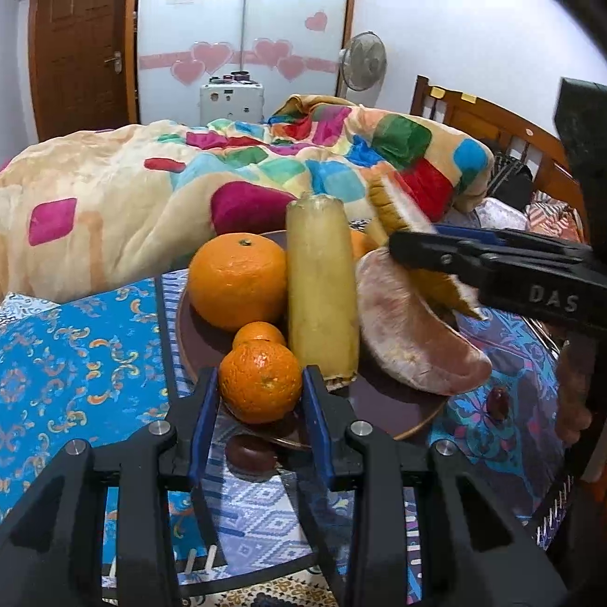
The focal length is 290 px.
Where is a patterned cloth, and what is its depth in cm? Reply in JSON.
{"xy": [163, 186], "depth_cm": 42.1}
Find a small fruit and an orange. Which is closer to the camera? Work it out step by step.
Small fruit: pixel (264, 329), depth ≈ 14.6 cm
Orange: pixel (259, 376), depth ≈ 10.8 cm
Depths: 10.8 < 14.6
Answer: orange
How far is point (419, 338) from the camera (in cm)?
13.5
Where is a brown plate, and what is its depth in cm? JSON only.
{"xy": [399, 409], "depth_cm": 13.6}
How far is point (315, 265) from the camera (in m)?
0.141
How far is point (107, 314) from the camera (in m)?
0.196
